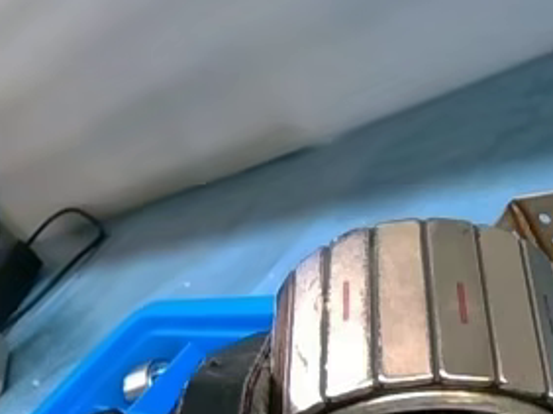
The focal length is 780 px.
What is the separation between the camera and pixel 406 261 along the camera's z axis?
80 mm

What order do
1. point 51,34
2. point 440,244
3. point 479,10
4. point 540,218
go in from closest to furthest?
point 440,244, point 540,218, point 479,10, point 51,34

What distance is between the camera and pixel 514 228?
35.7 centimetres

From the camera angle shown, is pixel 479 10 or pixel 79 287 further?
pixel 79 287

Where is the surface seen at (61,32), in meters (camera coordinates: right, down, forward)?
(-0.224, -0.182, 0.858)

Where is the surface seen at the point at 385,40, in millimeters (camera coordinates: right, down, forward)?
(91, -134, 648)

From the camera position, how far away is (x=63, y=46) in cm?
87.2

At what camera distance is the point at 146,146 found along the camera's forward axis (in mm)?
919

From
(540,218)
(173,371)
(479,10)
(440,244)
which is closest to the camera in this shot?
(440,244)

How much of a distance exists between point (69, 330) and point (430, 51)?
425 mm

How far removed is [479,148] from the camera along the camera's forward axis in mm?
518

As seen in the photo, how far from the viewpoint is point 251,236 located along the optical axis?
655mm

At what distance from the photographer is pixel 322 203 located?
615mm

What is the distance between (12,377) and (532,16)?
0.56m

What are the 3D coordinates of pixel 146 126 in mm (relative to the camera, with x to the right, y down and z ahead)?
(-143, -87, 896)

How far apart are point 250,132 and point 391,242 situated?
73.4 cm

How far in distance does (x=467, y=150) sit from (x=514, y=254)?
45.8 centimetres

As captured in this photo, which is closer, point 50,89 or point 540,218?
point 540,218

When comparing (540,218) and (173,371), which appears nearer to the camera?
(540,218)

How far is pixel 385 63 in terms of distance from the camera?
66.5 centimetres

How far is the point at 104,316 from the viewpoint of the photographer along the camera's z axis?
72.9 cm

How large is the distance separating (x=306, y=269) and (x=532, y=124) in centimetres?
44.1
